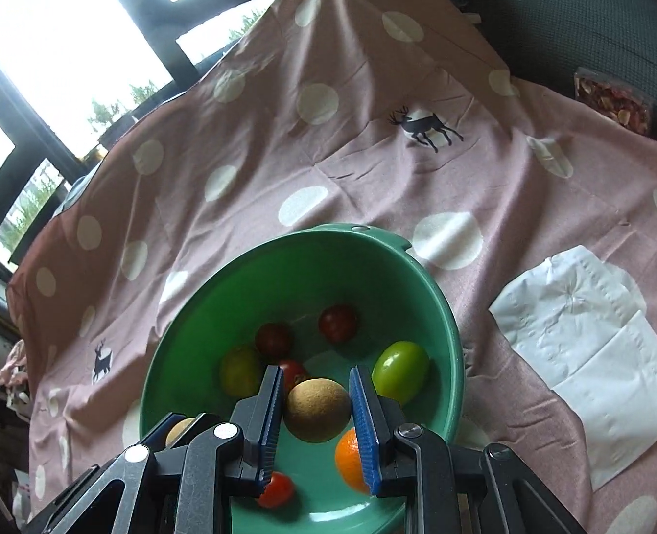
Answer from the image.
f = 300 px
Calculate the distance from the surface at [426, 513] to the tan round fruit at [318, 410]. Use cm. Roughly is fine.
The distance is about 6 cm.
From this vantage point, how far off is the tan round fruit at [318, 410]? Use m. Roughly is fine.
Estimated at 0.10 m.
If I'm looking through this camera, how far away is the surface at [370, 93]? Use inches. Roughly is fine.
I'd say 15 in.
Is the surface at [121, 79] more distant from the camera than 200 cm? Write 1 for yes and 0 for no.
0
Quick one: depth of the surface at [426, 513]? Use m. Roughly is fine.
That's 0.04 m.
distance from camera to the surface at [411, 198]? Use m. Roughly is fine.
Approximately 0.29 m.
